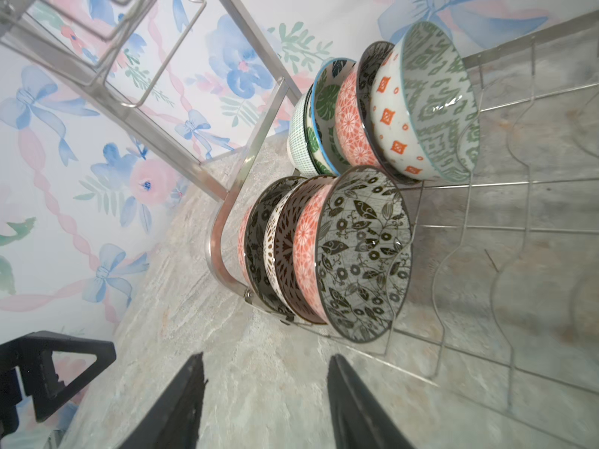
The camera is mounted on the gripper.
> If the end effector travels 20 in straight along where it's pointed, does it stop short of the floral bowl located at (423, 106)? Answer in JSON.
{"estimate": false}
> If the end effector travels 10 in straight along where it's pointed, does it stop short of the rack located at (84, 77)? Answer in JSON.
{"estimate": false}
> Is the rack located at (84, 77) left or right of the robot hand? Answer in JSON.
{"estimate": "left"}
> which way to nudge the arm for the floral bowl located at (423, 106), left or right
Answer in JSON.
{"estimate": "right"}
